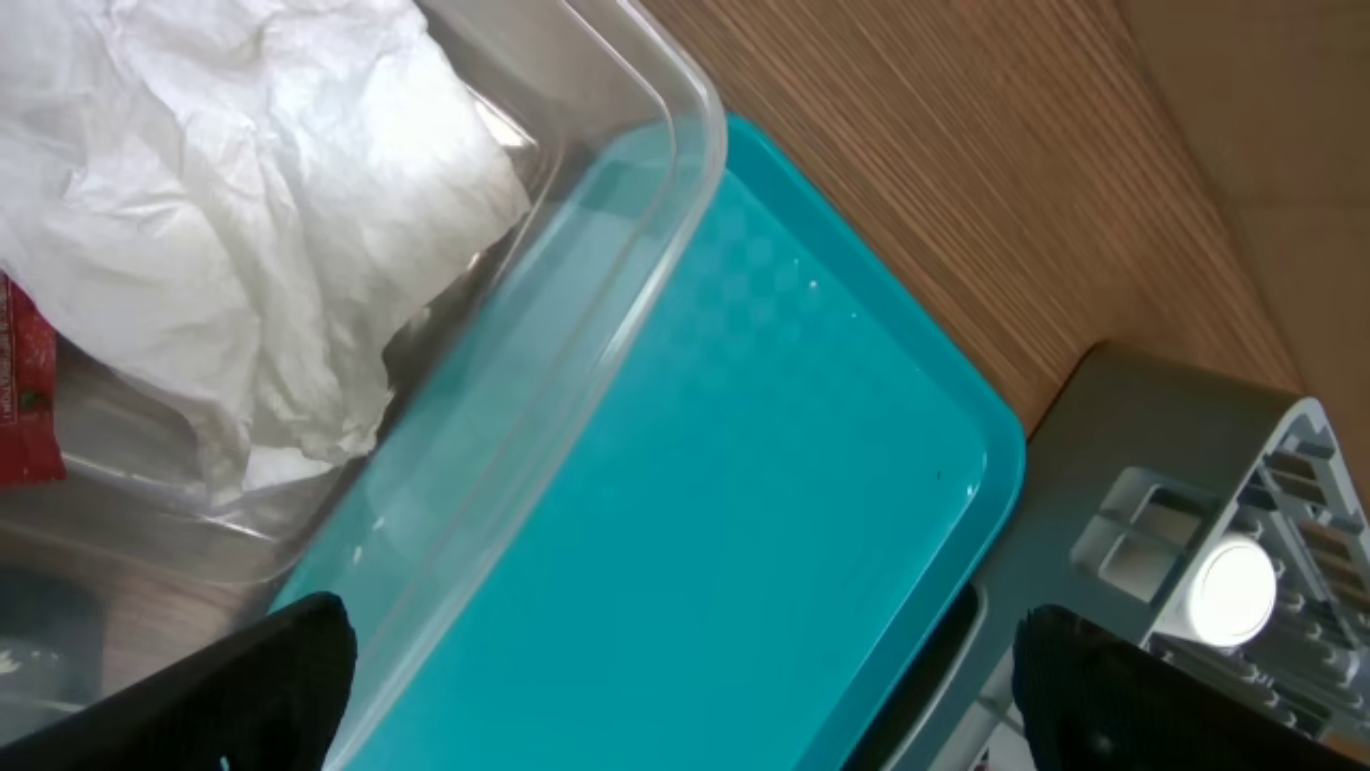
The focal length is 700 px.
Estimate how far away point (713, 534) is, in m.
0.32
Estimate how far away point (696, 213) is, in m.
0.15
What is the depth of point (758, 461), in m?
0.32
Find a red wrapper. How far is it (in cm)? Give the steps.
Location: (46, 470)
Edges: (33, 305), (33, 482)
Size in pixels = 482 - 305 = 177 px
Real size ~ 4.2 cm
Distance = focal length * real size / size in pixels = 700 * 4.2 / 177 = 16.6 cm
